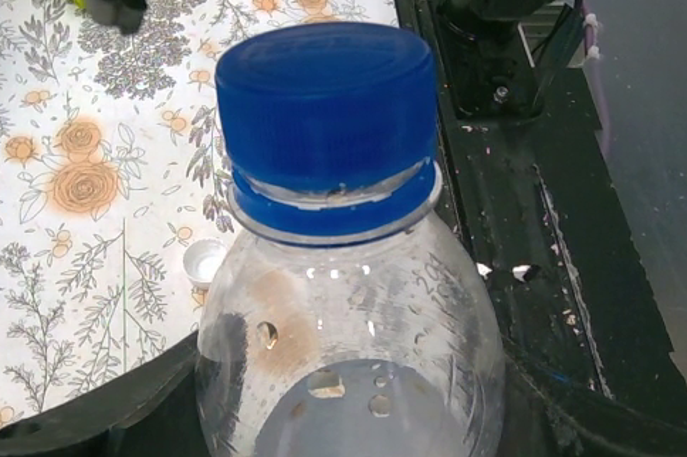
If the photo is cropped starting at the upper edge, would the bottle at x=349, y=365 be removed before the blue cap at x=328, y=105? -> no
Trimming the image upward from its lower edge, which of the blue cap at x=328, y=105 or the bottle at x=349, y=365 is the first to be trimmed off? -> the bottle
